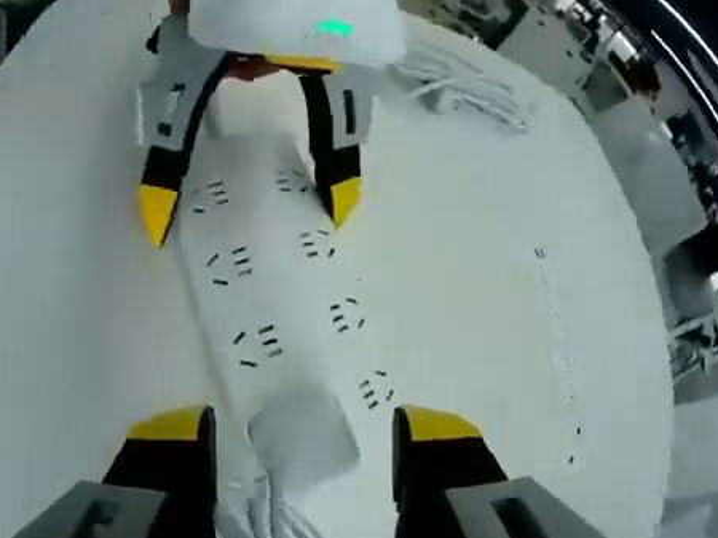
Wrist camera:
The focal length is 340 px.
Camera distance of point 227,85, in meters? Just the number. 0.248
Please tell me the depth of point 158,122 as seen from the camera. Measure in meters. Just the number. 0.122
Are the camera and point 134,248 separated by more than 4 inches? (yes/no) Yes.
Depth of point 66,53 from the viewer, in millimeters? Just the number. 189
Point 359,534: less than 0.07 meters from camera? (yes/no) No.
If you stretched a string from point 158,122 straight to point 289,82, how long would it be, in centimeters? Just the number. 19.3
